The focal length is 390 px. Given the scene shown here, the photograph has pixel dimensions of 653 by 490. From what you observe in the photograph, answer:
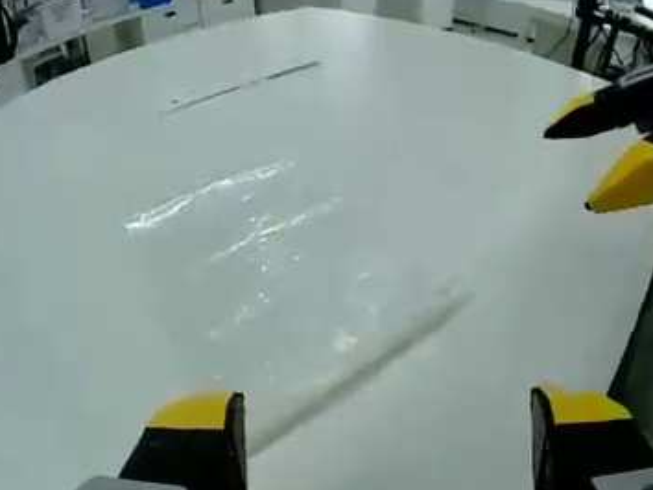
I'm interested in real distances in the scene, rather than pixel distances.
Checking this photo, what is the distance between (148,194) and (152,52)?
0.71 meters

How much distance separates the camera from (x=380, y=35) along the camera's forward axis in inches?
31.82

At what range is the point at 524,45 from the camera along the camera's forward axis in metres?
2.13

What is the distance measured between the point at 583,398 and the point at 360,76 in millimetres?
578

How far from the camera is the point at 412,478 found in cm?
16.1

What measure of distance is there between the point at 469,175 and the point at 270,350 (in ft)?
0.81

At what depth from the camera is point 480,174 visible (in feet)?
1.15

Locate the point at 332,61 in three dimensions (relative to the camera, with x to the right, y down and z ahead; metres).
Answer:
(0.004, -0.322, 0.637)

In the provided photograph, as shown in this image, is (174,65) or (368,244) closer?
(368,244)

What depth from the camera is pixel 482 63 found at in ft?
2.10

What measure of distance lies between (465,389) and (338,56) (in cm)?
64.1

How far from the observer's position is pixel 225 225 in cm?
31.0

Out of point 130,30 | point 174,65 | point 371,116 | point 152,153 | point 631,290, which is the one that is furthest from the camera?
point 130,30

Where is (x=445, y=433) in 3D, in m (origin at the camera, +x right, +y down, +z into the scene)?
(0.057, 0.098, 0.176)

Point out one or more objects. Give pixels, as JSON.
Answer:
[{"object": "clear plastic zip bag", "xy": [277, 255]}, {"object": "white counter", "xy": [4, 306]}]

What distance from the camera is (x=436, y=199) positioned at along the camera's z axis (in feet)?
1.06

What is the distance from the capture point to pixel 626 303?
22.0cm

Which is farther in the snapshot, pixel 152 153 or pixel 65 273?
pixel 152 153
